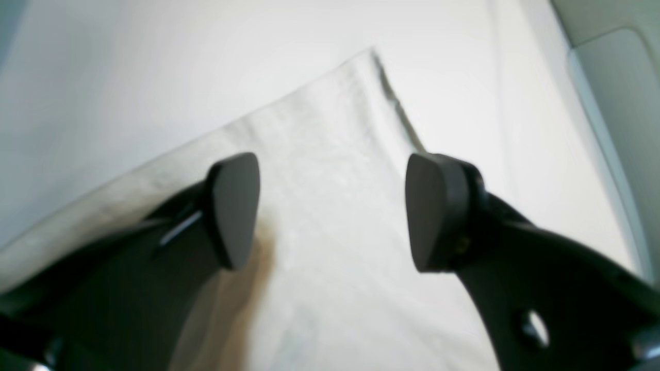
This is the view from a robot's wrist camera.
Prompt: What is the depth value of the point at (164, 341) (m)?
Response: 0.067

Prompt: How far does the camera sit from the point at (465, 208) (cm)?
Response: 7.3

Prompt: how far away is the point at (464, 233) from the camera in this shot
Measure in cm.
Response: 7.6

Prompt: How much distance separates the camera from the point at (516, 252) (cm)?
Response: 6.3

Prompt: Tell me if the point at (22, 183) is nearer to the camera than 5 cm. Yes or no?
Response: No

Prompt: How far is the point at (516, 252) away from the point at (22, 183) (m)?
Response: 0.194

